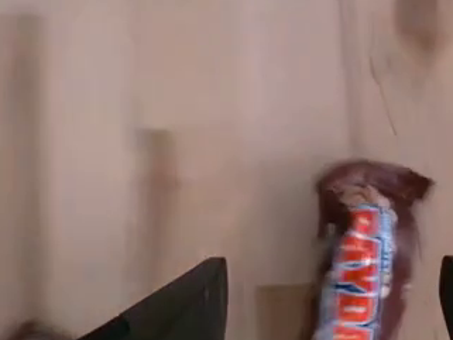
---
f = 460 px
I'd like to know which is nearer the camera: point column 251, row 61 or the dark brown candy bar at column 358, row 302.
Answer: The dark brown candy bar at column 358, row 302.
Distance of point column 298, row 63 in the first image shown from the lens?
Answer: 7.0 in.
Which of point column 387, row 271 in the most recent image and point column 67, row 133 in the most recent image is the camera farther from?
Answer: Point column 67, row 133 in the most recent image.
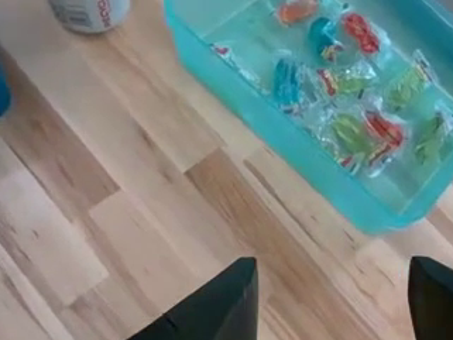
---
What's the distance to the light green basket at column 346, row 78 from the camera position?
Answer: 16.0 in.
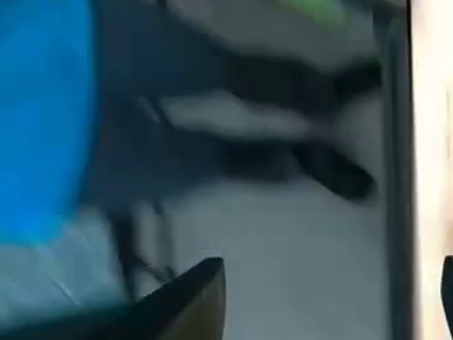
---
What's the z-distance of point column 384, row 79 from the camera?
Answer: 11.7 in.
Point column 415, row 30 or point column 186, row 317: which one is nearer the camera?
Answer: Point column 186, row 317.
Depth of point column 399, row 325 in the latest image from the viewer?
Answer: 11.1 in.
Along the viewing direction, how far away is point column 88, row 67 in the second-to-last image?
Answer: 16.2 in.
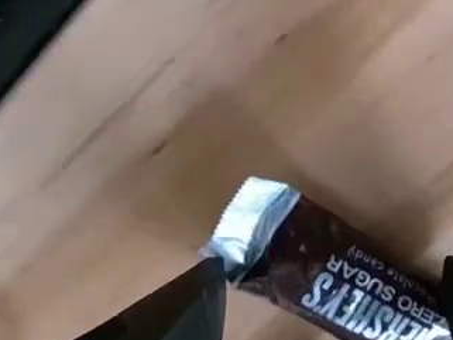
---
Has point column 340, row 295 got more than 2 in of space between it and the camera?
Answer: Yes.
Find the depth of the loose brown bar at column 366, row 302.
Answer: 3.8 in.
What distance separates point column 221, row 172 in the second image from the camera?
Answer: 14.9 in.
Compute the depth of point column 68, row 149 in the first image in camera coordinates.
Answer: 7.9 in.
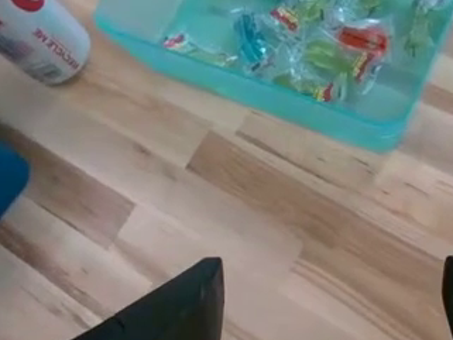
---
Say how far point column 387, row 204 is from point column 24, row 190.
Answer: 12.2 in.
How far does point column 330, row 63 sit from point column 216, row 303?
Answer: 11.7 in.
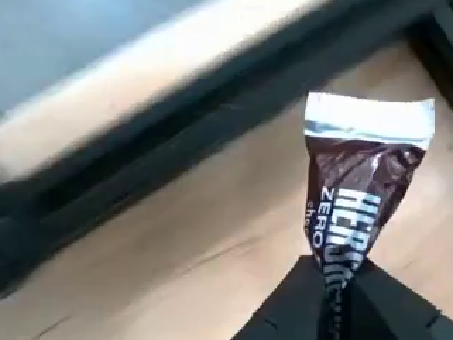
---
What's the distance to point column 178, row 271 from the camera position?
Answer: 5.7 in.
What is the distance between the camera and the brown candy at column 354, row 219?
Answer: 3.5 in.
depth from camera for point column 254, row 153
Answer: 5.9 in.
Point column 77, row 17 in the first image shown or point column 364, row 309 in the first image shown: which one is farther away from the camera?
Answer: Point column 77, row 17 in the first image shown.
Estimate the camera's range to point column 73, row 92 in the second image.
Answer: 15.8 in.
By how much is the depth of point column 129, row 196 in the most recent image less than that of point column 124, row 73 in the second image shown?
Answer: 10.8 in.
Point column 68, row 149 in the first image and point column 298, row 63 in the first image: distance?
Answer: 4.0 in.
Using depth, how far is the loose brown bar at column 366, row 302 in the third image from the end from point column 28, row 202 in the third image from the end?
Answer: 3.3 in.
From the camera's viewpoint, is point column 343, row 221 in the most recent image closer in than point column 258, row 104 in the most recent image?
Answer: Yes.
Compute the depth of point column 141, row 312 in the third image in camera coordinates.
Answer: 3.0 in.
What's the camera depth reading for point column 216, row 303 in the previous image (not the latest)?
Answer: 3.8 in.
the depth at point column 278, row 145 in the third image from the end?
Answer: 4.2 in.
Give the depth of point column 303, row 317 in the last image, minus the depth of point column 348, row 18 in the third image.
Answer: -9.8 in.
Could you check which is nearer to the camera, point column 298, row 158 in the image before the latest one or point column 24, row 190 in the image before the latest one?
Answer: Point column 298, row 158 in the image before the latest one.
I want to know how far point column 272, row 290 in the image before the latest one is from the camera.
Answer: 12.9 in.
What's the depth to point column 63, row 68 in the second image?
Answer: 16.1 in.
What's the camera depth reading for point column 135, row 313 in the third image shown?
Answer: 3.0 in.
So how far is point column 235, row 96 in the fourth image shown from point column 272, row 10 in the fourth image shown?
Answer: 0.8 in.
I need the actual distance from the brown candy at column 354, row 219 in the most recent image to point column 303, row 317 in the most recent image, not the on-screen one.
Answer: 1.0 in.
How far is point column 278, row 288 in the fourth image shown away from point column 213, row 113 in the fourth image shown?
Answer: 1.7 in.
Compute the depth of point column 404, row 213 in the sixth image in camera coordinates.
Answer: 5.8 in.
